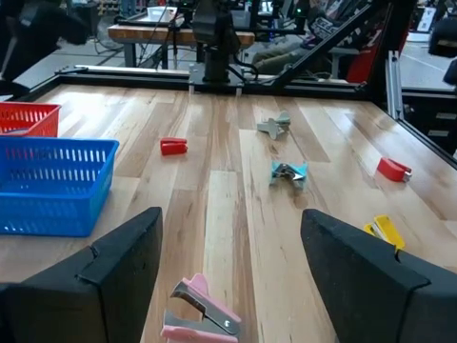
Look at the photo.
end effector to the pink staple remover axial = 7.2 cm.
the blue basket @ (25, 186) lateral displacement from the gripper axis = 22.9 cm to the left.
the pink staple remover horizontal offset from tool tip = 0.2 cm to the left.
